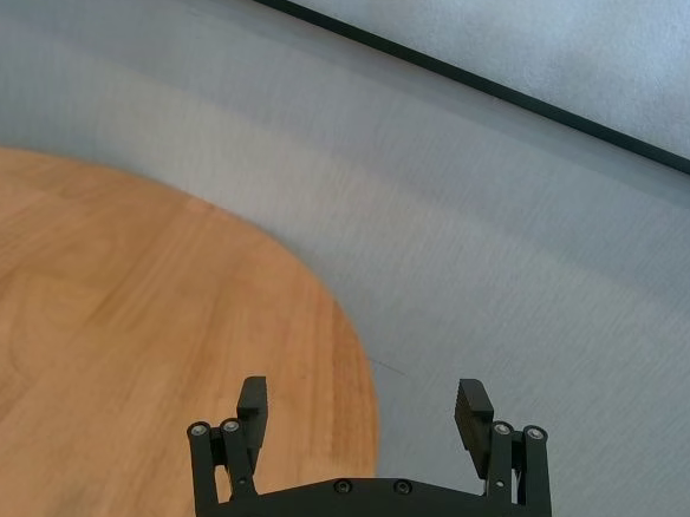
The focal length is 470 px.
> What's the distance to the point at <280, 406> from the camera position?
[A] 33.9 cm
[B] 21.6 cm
A
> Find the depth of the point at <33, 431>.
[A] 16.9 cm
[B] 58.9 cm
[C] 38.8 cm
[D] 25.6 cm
D
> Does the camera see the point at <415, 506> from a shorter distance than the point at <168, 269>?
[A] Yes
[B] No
A
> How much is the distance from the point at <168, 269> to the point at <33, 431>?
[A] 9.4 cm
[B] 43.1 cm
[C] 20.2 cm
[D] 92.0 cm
C
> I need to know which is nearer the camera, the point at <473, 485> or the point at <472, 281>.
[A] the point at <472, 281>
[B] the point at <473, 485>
A
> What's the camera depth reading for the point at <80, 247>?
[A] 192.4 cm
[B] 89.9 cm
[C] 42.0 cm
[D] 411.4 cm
C
